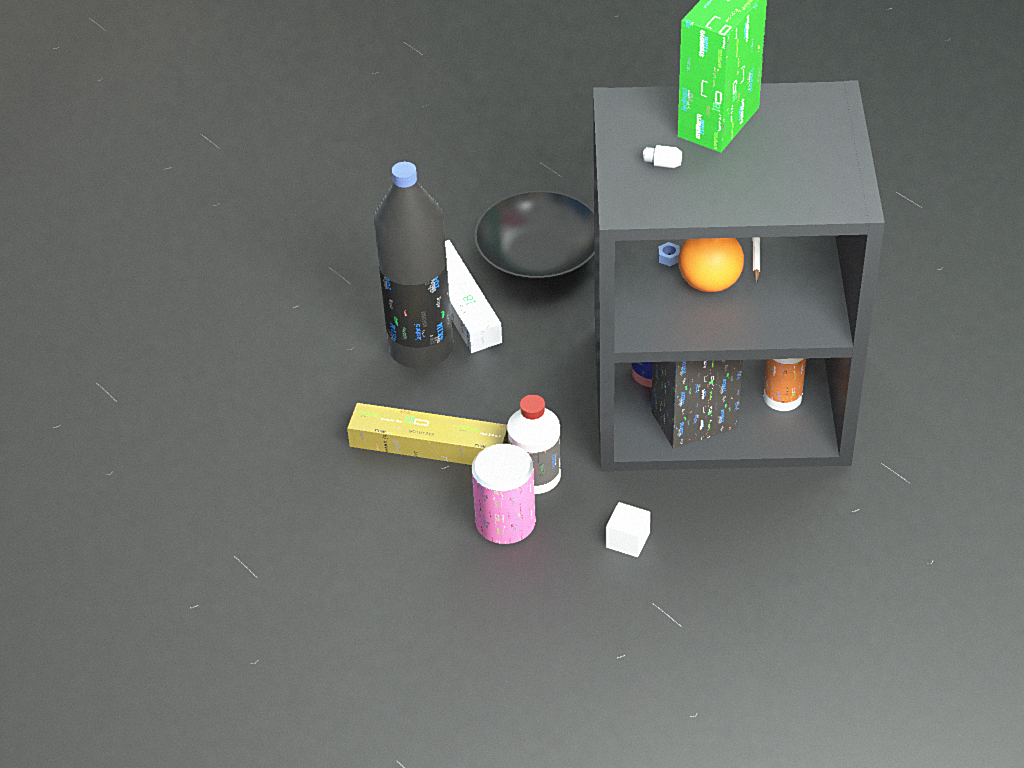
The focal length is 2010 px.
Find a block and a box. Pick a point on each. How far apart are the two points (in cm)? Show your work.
Block: at (628, 529), depth ≈ 242.8 cm
Box: at (422, 433), depth ≈ 255.1 cm
Offset across the image ≈ 27.8 cm
Depth offset = 255.1 - 242.8 = 12.3 cm
Distance = sqrt(offset across the image^2 + depth offset^2) = sqrt(27.8^2 + 12.3^2) = 30.4 cm
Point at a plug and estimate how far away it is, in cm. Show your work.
Position in the image: (663, 156)
Edge pixels: (643, 154), (681, 158)
Size in the image = sqrt((681 - 643)^2 + (158 - 154)^2) = 38 px
Real size ≈ 4.5 cm
Distance = focal length * real size / size in the image = 2010 * 4.5 / 38 = 238.0 cm
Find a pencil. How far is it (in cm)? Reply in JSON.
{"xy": [756, 257], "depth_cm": 248.0}
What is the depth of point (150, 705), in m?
2.327
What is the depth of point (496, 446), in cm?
243.4
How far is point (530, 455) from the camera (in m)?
2.471
